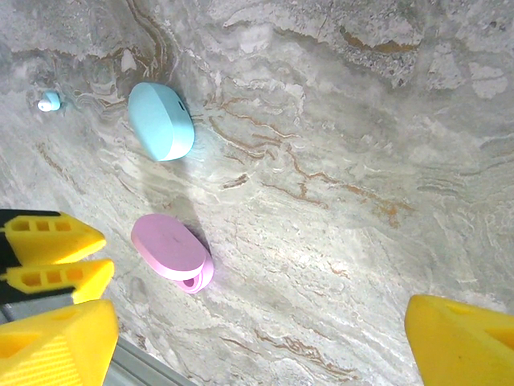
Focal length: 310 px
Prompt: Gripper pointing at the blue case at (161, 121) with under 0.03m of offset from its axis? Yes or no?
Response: No

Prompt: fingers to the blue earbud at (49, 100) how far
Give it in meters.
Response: 0.358

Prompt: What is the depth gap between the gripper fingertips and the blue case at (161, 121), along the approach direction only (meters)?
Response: 0.148

